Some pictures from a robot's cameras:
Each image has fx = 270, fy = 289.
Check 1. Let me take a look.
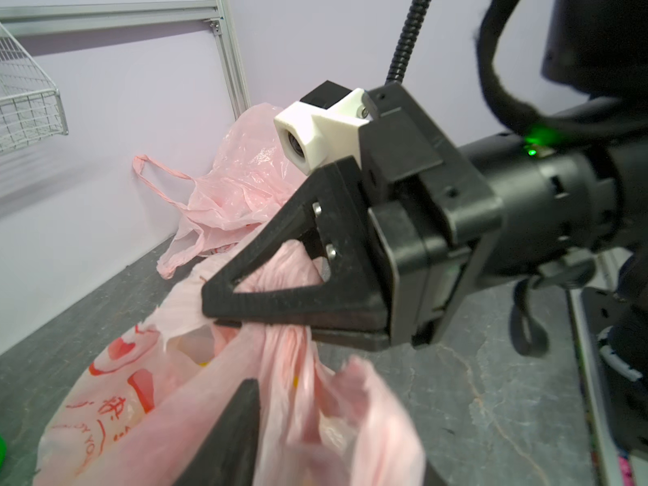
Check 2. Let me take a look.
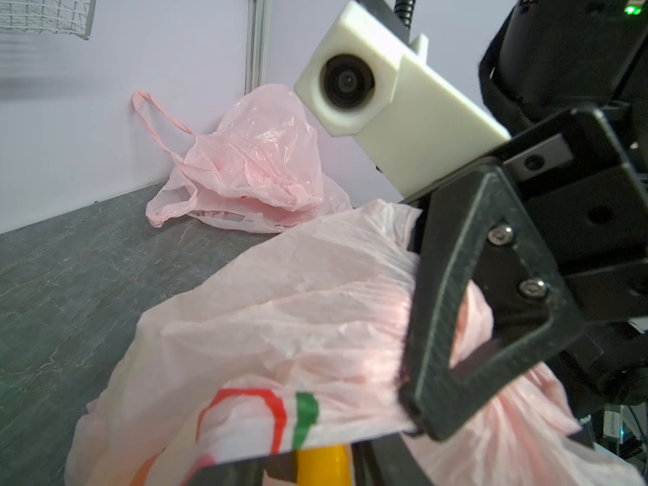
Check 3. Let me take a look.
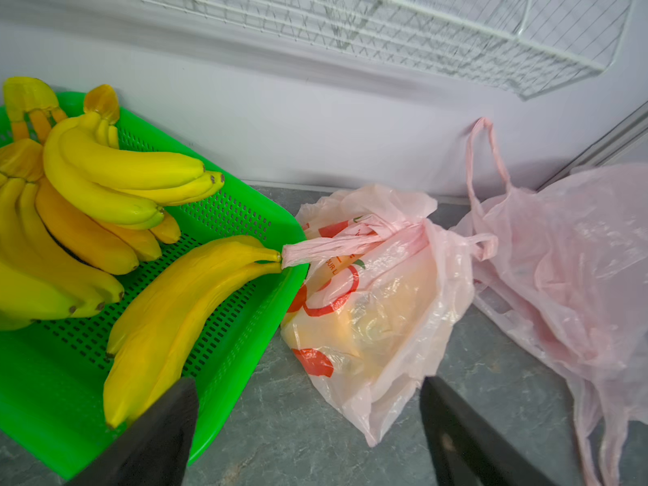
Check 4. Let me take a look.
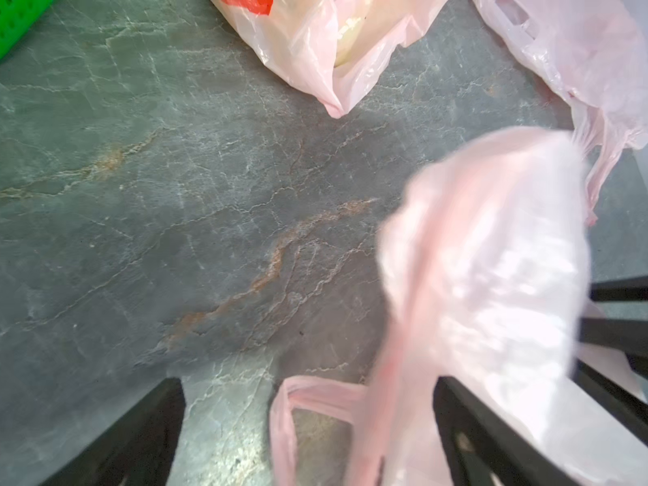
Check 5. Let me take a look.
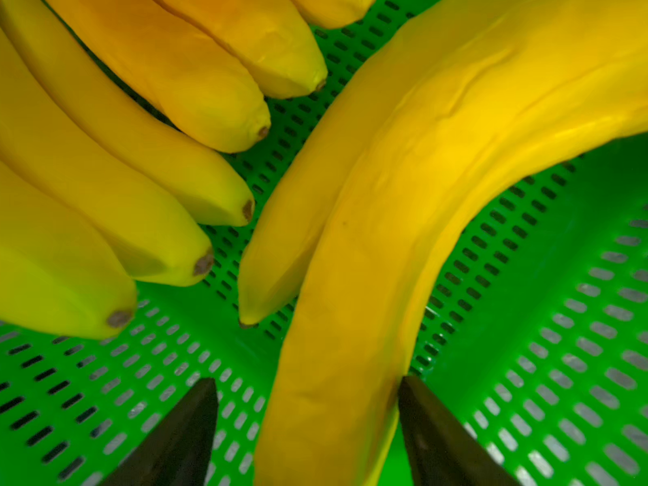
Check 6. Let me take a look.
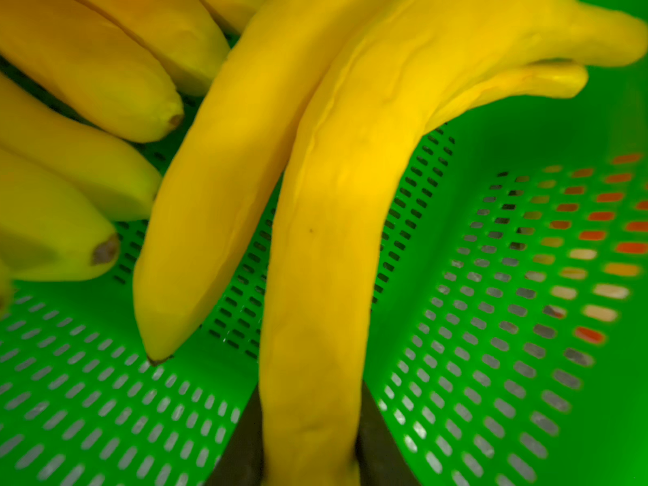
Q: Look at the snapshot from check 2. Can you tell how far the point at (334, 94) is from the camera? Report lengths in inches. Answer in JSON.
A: {"result_in": 3.9}
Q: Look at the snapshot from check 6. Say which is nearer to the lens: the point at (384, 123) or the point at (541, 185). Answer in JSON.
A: {"result": "point at (384, 123)"}
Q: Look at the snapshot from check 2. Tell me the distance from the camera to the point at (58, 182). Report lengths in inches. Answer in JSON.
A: {"result_in": 17.0}
